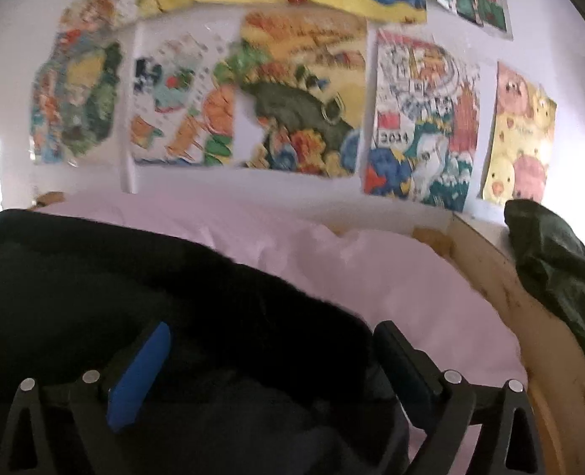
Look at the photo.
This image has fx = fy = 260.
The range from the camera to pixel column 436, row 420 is 53 mm.
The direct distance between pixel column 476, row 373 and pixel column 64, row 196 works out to 1007 mm.
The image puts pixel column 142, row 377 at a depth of 72 mm.
